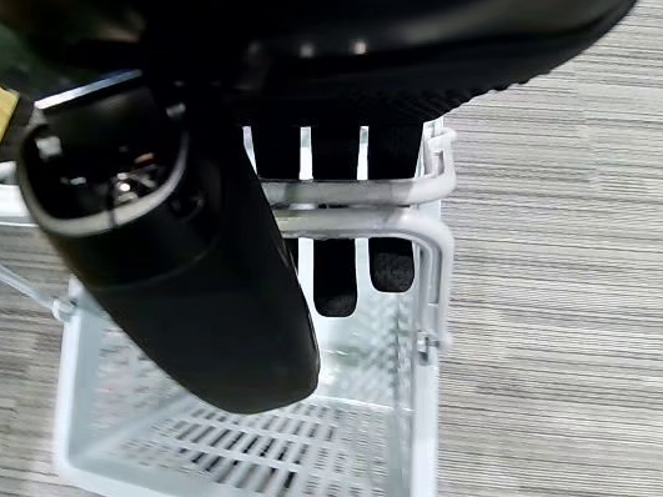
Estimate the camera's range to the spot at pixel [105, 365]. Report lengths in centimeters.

28.7

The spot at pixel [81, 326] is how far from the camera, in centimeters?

27.1

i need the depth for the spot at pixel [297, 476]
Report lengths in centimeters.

30.7

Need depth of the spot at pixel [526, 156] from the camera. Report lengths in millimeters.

779

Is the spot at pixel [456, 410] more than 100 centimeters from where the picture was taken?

No

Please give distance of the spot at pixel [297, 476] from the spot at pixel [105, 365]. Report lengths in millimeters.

176

